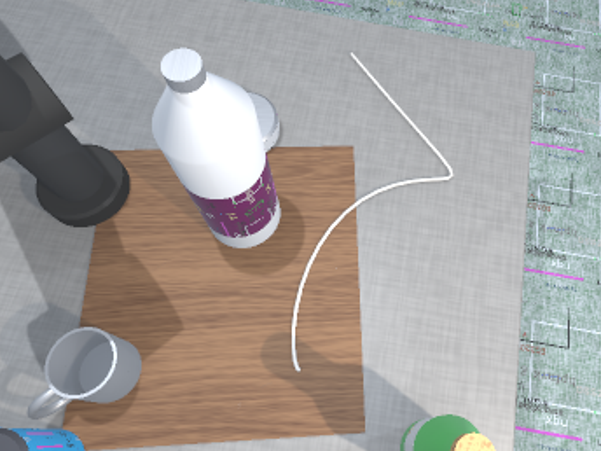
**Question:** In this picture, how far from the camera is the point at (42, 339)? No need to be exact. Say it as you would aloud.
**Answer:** Sixty-eight centimetres

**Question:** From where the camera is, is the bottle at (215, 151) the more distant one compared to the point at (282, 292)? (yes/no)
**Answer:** No

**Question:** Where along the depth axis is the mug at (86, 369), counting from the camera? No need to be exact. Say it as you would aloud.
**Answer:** Sixty-six centimetres

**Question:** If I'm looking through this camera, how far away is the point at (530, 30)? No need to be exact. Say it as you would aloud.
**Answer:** One hundred fifty-two centimetres

